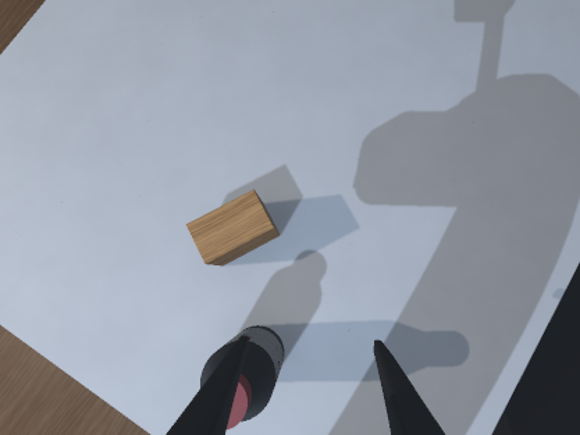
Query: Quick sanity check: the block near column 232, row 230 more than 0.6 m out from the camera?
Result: no
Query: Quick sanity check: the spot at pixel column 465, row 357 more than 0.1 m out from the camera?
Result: yes
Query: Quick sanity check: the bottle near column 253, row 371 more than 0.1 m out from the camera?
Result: yes
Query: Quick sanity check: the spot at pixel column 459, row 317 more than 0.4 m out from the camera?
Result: no
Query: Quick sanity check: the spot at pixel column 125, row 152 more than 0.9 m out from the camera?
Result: no
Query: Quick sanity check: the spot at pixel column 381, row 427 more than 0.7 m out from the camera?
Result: no
